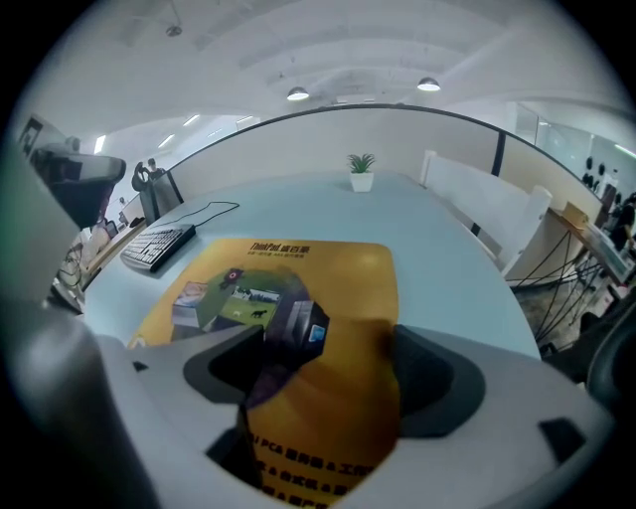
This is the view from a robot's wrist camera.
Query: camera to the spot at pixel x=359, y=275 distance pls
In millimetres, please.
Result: 146 mm
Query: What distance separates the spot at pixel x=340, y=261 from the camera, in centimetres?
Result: 16.3 cm
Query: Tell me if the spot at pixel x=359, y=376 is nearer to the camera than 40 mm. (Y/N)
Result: N
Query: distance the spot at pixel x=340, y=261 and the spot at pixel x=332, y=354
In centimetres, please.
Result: 9.4 cm
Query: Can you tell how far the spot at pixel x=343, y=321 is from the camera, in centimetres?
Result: 11.1 cm
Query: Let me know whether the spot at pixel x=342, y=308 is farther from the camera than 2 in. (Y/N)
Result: Y
